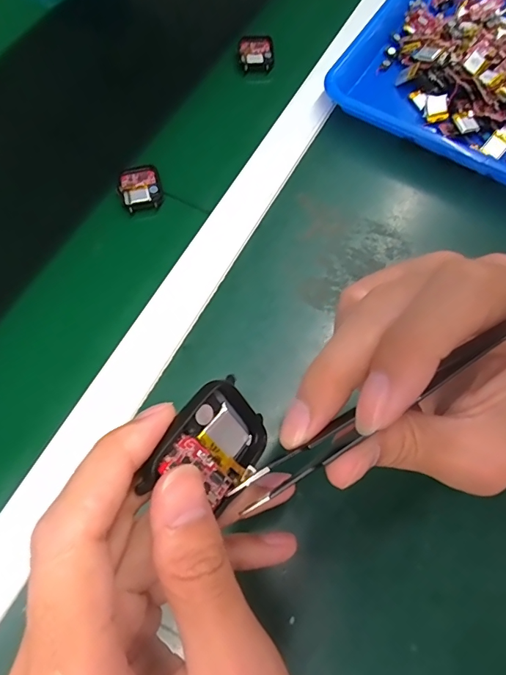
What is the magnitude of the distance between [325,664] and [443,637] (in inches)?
2.93

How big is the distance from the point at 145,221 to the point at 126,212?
0.02 metres

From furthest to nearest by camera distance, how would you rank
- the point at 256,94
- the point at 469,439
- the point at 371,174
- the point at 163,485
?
the point at 256,94 > the point at 371,174 > the point at 469,439 > the point at 163,485

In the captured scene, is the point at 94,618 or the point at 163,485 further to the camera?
the point at 163,485

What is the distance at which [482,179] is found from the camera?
38.9cm

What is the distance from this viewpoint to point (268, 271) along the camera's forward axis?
0.35 meters

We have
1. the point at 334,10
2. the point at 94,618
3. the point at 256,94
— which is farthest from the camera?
the point at 334,10

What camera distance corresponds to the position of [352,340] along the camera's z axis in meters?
0.14

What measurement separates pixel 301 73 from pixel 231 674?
1.641 ft

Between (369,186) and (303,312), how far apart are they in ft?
0.47

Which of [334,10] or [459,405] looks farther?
[334,10]

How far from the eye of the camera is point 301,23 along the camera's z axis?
48.7cm

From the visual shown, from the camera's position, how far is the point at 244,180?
0.44m

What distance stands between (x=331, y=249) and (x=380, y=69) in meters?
0.22

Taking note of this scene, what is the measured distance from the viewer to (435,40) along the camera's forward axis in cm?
42.5

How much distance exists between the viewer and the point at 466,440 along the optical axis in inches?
5.88

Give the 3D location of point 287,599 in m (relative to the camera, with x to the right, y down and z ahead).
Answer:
(0.022, 0.163, 0.266)

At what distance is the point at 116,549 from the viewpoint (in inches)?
4.95

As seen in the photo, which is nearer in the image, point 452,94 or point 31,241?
point 452,94

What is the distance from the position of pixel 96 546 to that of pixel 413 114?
0.46 m

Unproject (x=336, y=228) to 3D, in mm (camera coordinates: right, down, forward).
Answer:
(72, -94, 369)

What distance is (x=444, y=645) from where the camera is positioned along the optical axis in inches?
10.20

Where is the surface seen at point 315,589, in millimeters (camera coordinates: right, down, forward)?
(39, 157, 267)
